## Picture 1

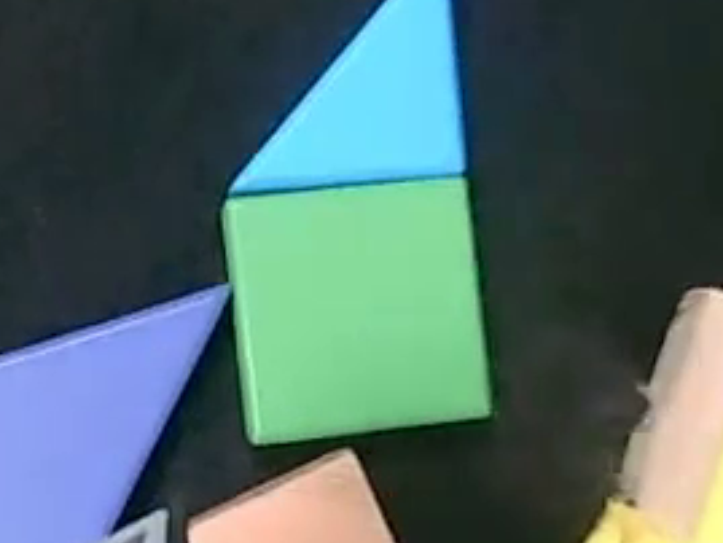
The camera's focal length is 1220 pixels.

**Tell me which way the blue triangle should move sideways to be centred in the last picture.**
Right

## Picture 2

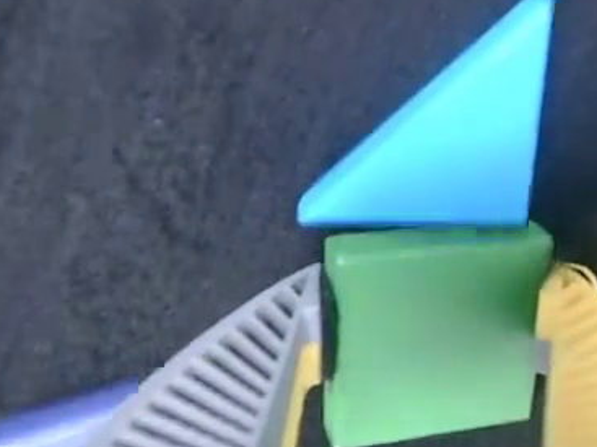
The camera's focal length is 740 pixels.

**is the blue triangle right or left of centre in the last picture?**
Right

